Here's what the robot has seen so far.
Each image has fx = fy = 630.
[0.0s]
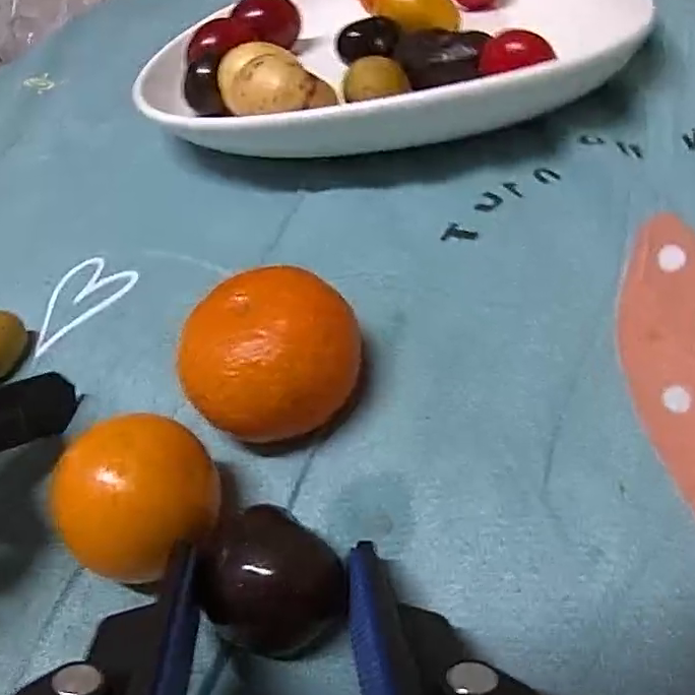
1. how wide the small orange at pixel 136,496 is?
3.7 cm
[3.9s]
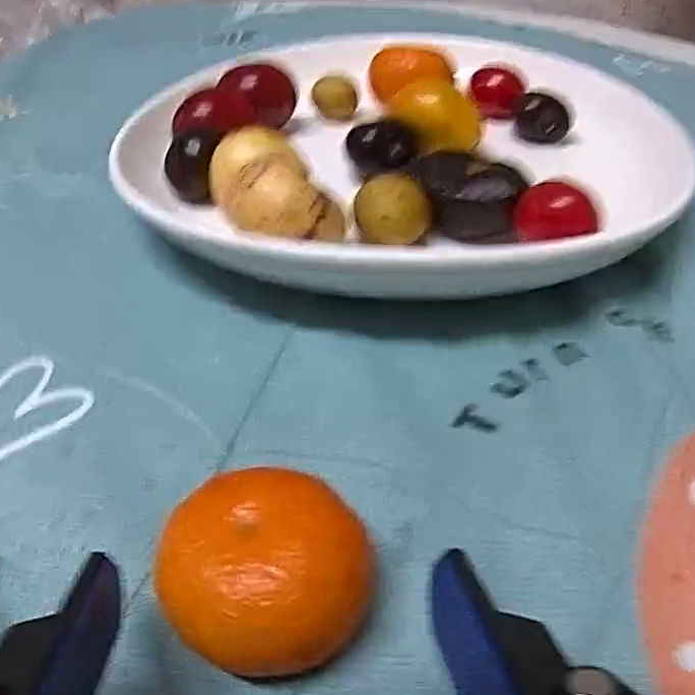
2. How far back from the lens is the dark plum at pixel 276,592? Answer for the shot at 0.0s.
10.7 cm
